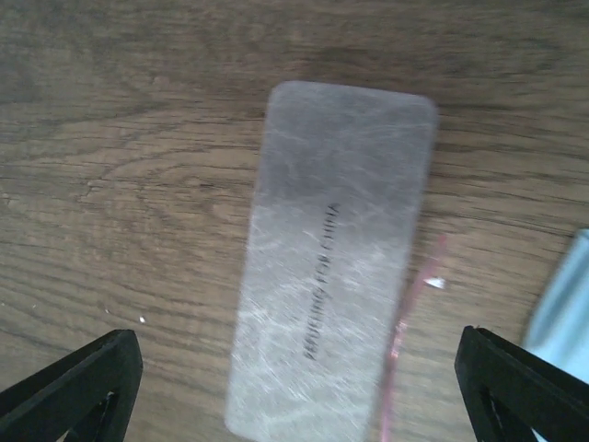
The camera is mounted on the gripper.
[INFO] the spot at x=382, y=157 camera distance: 14 centimeters
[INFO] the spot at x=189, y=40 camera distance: 18 centimeters
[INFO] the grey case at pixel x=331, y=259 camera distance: 14 centimeters
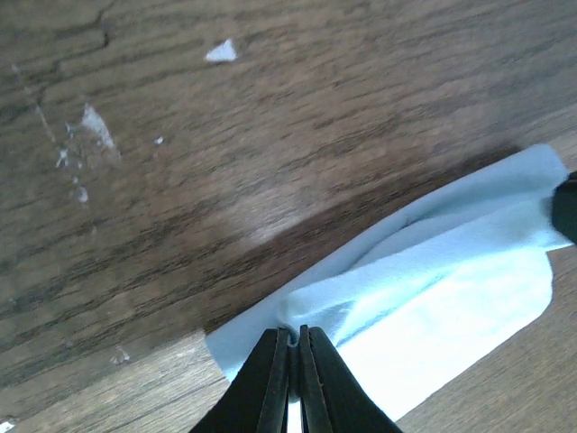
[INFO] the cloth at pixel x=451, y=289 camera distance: 13 centimeters
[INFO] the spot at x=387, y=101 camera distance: 11 centimeters
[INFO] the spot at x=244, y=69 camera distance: 9 centimeters
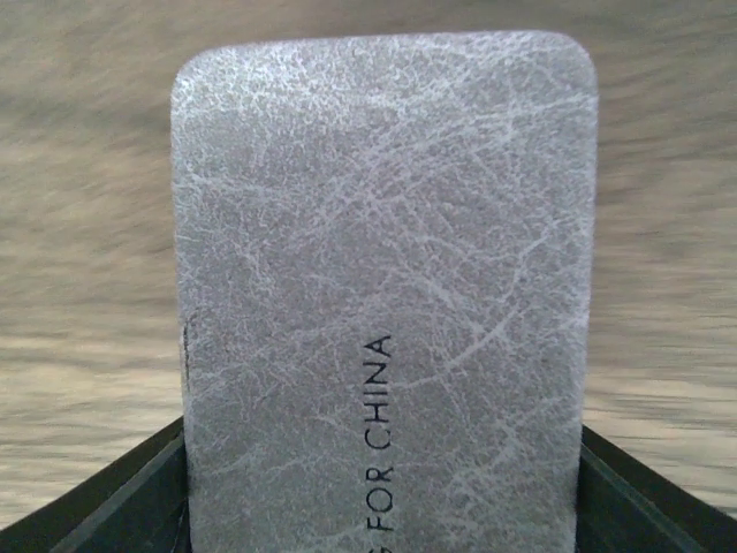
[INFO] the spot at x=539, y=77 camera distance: 6 centimeters
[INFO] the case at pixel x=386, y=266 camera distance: 7 centimeters
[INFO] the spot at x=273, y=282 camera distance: 7 centimeters
